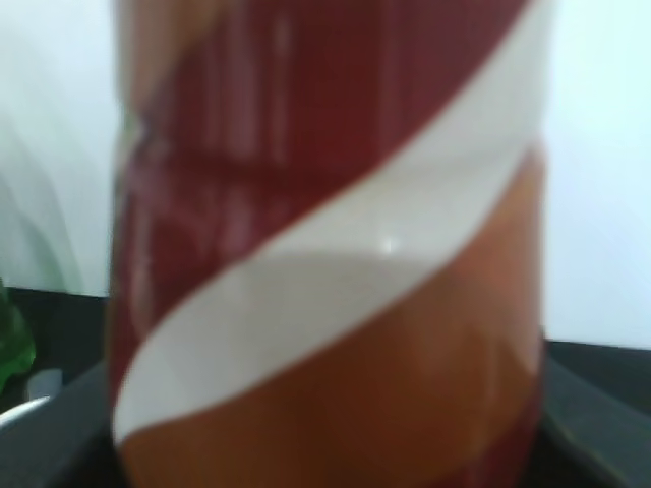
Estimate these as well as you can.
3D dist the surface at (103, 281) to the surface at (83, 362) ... 0.081 m.
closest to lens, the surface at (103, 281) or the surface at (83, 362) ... The surface at (83, 362).
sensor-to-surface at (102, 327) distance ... 0.308 m.
